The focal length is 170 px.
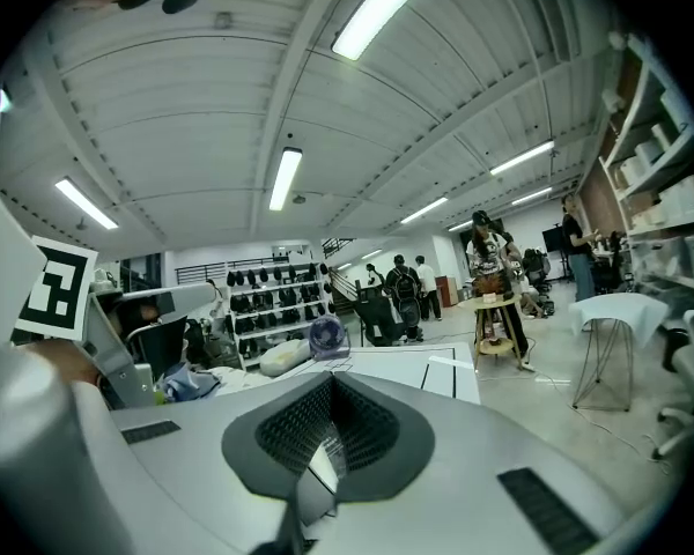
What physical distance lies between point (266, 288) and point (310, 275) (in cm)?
97.8

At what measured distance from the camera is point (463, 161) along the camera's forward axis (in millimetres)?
2642

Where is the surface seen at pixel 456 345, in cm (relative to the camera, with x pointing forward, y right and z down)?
(55.2, 39.5, 23.8)

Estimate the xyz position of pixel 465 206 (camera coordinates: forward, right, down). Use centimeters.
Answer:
(464.4, 361.0, -217.8)

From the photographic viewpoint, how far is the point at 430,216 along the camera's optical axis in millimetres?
4897

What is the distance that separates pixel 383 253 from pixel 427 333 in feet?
9.476

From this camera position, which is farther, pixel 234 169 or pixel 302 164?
pixel 302 164

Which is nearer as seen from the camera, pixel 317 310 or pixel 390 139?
pixel 390 139

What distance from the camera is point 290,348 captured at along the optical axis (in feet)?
9.230

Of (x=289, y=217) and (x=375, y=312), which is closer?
(x=375, y=312)

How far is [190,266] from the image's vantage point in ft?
17.288

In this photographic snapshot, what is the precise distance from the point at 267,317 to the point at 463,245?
6115mm

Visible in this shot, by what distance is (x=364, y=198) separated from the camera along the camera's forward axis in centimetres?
329.1

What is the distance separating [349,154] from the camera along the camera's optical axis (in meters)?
2.250

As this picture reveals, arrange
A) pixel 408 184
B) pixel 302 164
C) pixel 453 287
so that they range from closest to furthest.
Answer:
pixel 302 164
pixel 408 184
pixel 453 287

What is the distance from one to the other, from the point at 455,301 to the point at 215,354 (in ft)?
20.545

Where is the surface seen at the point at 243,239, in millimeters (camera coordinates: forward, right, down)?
(3572, -2337, -877)

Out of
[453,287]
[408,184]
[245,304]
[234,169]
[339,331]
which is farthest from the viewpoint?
[453,287]

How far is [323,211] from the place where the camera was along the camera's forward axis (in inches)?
148.14

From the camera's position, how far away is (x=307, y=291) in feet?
11.577

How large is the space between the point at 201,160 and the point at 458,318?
5244mm

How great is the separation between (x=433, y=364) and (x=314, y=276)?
3.416 meters

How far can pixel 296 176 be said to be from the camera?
2.450m
